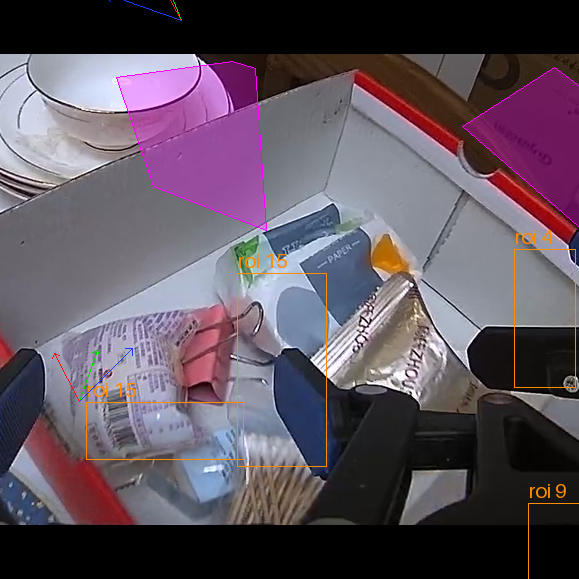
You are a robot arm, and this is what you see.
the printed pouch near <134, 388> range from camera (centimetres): 25.5
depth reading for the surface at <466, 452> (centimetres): 9.6
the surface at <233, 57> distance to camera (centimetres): 198.9
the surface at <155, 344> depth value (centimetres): 27.0
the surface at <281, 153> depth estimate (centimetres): 36.4
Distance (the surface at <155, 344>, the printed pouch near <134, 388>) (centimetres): 2.5
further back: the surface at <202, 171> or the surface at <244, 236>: surface at <244, 236>
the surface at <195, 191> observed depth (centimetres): 32.4
